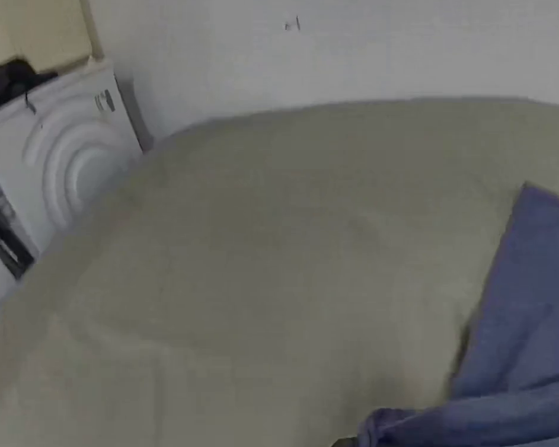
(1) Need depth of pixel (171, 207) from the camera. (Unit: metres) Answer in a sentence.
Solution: Seen from the camera, pixel (171, 207) lies at a depth of 0.580 metres.
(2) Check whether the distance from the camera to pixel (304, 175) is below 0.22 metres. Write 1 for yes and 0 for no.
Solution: 0
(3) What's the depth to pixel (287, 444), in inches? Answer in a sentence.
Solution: Looking through the camera, pixel (287, 444) is about 7.7 inches away.
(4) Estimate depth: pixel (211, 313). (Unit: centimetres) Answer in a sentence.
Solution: From where the picture was taken, pixel (211, 313) is about 32.8 centimetres away.
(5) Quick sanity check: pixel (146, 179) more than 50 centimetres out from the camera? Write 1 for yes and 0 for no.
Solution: 1
